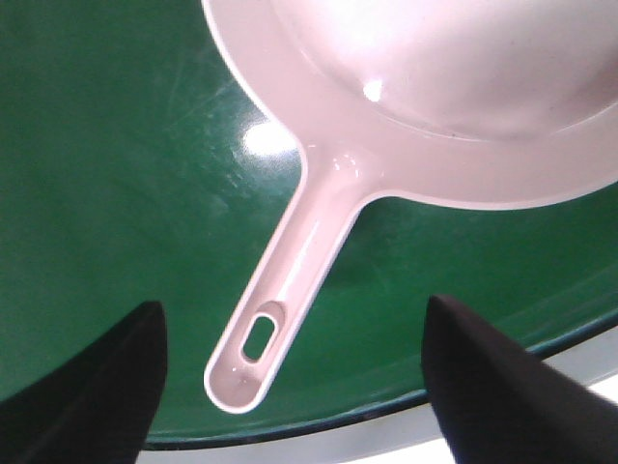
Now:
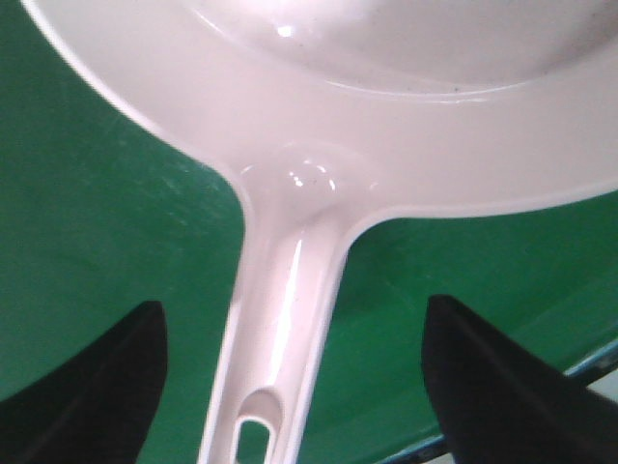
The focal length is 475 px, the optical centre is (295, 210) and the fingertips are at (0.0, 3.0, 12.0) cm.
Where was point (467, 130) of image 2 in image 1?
[452, 159]
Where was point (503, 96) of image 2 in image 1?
[480, 145]
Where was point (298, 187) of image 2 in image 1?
[336, 169]
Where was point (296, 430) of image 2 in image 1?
[290, 336]
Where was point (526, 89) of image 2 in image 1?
[495, 144]
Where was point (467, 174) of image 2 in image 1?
[445, 181]
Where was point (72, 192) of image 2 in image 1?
[158, 143]
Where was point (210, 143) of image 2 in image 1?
[292, 123]
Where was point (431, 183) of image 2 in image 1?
[421, 180]
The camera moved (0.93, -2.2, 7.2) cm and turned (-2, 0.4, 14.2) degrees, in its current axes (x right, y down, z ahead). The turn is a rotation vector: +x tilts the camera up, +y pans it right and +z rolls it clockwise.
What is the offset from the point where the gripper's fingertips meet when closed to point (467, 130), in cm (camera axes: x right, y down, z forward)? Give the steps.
Match in image 1: (452, 159)
Lens distortion: small
Without the rotation = (452, 159) rotated by (2, -0.4, -14.2) degrees = (430, 106)
Parallax in x = 430 - 467 = -37 px
Pixels from centre = 430 - 295 = 135 px
Depth = (focal length * move right - pixels from centre * move ahead) / parallax = (475 * 0.93 - 135 * 7.2) / (-37) = (441.75 - 972) / (-37) = -530.25 / (-37) = 14.3 cm
Right of the camera = (x - centre x) * depth / focal length = (467 - 295) * 14.3 / 475 = 5.2 cm
Down from the camera = (y - centre y) * depth / focal length = (130 - 210) * 14.3 / 475 = -2.4 cm
From the fingertips = (right, down, depth) - fingertips = (5.2, -2.4, 14.3) - (0.0, 3.0, 12.0) = (5.2, -5.4, 2.3) cm
Is that point where the fingertips would close? no
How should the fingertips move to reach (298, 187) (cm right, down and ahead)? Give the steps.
Match in image 1: (336, 169)
Lens distortion: small
Without the rotation = (336, 169) rotated by (2, -0.4, -14.2) degrees = (319, 144)
Parallax in y = 144 - 187 = -43 px
Pixels from centre = 144 - 210 = -66 px
Depth = (focal length * move down - pixels from centre * move ahead) / parallax = (475 * (-2.2) - (-66) * 7.2) / (-43) = (-1045 - (-475.2)) / (-43) = -569.8 / (-43) = 13.3 cm
Right of the camera = (x - centre x) * depth / focal length = (298 - 295) * 13.3 / 475 = 0.1 cm
Down from the camera = (y - centre y) * depth / focal length = (187 - 210) * 13.3 / 475 = -0.6 cm
From the fingertips = (right, down, depth) - fingertips = (0.1, -0.6, 13.3) - (0.0, 3.0, 12.0) = (0.1, -3.6, 1.3) cm
Is that point where the fingertips would close? no
